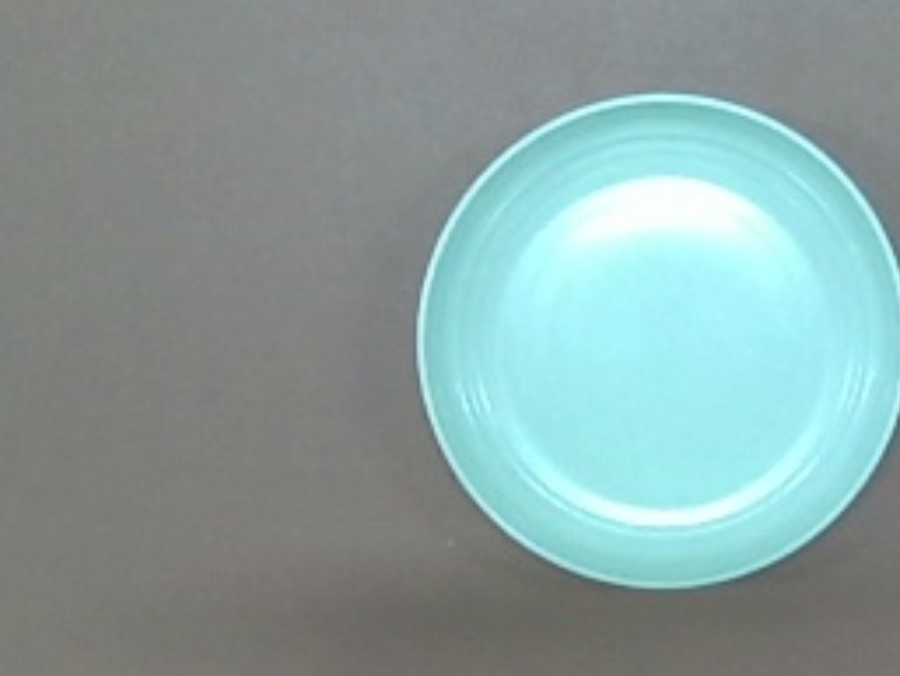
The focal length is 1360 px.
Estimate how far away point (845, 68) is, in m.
0.546
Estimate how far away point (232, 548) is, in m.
0.592
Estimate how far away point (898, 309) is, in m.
0.535
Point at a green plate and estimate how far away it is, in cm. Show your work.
Location: (663, 316)
Edges: (663, 96), (663, 586)
Size in pixels = 586 - 96 = 490 px
Actual size ≈ 19.6 cm
Depth = focal length × actual size / size in pixels = 1360 × 19.6 / 490 = 54.4 cm
